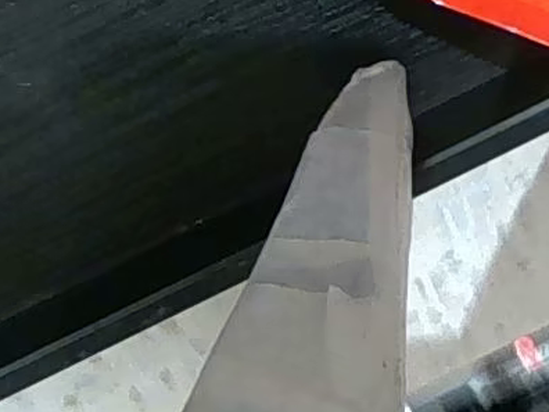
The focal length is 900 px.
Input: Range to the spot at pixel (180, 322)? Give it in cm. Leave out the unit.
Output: 16
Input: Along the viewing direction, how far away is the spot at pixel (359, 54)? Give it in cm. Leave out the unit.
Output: 14
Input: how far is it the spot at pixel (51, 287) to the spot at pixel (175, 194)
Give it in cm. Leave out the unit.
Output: 3
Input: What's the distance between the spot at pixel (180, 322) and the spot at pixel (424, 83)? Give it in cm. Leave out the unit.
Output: 6
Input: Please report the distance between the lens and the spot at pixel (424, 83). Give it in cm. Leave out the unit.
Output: 14
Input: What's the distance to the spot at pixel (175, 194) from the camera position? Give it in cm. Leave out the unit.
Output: 15
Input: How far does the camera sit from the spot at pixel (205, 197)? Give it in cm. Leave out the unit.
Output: 15
